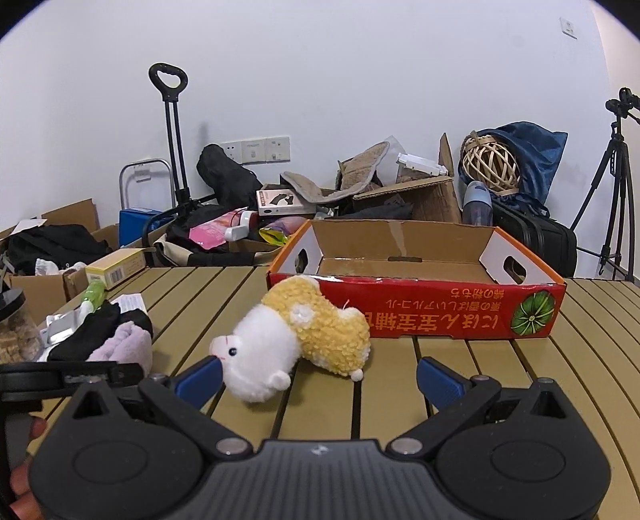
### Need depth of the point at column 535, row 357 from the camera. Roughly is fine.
0.25 m

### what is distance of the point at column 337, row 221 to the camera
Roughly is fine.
0.49 m

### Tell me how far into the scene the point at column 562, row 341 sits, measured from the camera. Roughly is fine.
0.27 m

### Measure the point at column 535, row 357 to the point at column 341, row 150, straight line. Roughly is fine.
0.88 m

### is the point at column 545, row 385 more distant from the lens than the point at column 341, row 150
No

